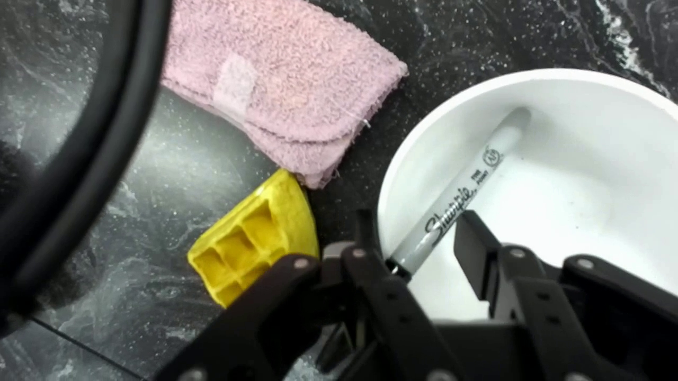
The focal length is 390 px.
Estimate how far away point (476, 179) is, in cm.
16.0
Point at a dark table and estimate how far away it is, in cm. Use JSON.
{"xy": [461, 42], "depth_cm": 18.1}
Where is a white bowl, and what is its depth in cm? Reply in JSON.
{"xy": [582, 186], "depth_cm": 17.5}
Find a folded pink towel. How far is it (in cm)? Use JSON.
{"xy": [285, 74], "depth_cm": 18.7}
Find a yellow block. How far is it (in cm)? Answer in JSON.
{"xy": [254, 241], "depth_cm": 19.8}
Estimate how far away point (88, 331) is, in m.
0.318
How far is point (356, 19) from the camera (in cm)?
19.3
